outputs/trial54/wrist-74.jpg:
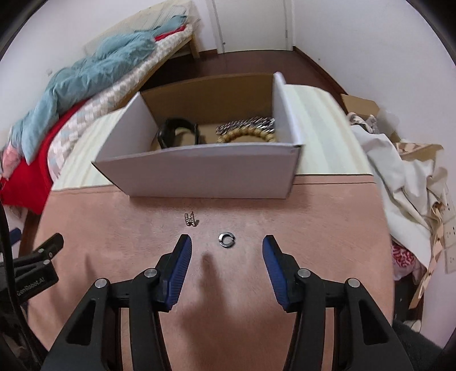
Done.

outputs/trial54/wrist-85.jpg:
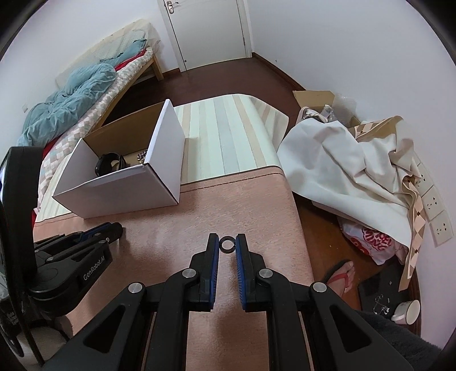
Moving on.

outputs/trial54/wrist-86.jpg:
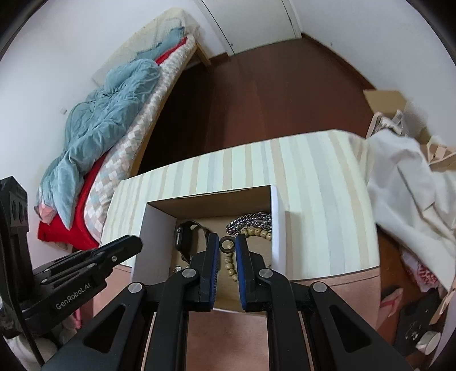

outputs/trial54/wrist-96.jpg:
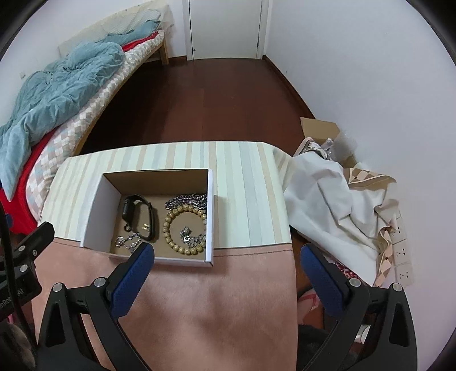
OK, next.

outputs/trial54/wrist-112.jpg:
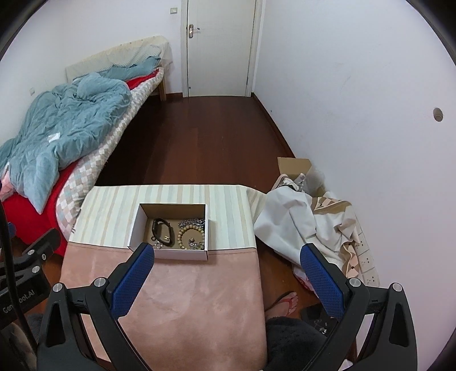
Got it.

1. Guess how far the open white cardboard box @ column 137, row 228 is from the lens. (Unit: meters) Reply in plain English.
The camera sees the open white cardboard box @ column 137, row 228 at a depth of 0.389 m.
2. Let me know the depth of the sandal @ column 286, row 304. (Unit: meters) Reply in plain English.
Looking through the camera, the sandal @ column 286, row 304 is about 0.652 m away.
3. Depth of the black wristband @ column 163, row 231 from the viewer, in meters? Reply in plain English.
The estimated depth of the black wristband @ column 163, row 231 from the camera is 0.443 m.
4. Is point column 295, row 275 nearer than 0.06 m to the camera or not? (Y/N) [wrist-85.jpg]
N.
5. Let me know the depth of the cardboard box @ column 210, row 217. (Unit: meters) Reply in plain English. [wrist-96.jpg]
The depth of the cardboard box @ column 210, row 217 is 0.198 m.
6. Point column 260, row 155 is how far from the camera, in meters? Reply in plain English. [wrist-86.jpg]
The distance between the lens and point column 260, row 155 is 0.273 m.
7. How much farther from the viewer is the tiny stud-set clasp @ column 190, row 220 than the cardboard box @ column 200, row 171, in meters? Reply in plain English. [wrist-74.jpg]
Behind the cardboard box @ column 200, row 171, at a greater camera distance, sits the tiny stud-set clasp @ column 190, row 220, by 0.032 m.
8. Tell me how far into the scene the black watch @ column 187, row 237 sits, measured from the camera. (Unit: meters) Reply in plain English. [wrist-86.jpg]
The black watch @ column 187, row 237 appears at a camera distance of 0.243 m.
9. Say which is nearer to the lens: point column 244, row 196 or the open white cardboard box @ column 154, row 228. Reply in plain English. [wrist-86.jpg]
Comparing point column 244, row 196 with the open white cardboard box @ column 154, row 228, the nearer to the camera is point column 244, row 196.
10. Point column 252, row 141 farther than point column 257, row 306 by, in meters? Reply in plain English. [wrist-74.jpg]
Depth-wise, point column 252, row 141 exceeds point column 257, row 306 by 0.082 m.
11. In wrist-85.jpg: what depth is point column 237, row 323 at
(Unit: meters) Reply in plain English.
Point column 237, row 323 lies at roughly 0.120 m from the camera.
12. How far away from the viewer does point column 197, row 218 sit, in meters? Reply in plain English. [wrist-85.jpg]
The depth of point column 197, row 218 is 0.181 m.
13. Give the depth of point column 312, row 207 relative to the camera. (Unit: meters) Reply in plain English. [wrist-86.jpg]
Point column 312, row 207 appears at a camera distance of 0.204 m.
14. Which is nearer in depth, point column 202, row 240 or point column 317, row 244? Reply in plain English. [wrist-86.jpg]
Comparing point column 202, row 240 and point column 317, row 244, the smaller distance from the camera belongs to point column 317, row 244.
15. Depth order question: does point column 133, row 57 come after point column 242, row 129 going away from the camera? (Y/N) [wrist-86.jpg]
Y.
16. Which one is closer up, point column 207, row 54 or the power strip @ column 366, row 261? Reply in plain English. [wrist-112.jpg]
When point column 207, row 54 and the power strip @ column 366, row 261 are compared by distance to the camera, the closer is the power strip @ column 366, row 261.
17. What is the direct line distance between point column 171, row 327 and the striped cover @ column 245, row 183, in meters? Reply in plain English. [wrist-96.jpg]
The estimated distance from the striped cover @ column 245, row 183 to point column 171, row 327 is 0.265 m.
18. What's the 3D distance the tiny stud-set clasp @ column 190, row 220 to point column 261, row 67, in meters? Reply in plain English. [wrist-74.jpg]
Straight-line distance, the tiny stud-set clasp @ column 190, row 220 to point column 261, row 67: 1.670 m.
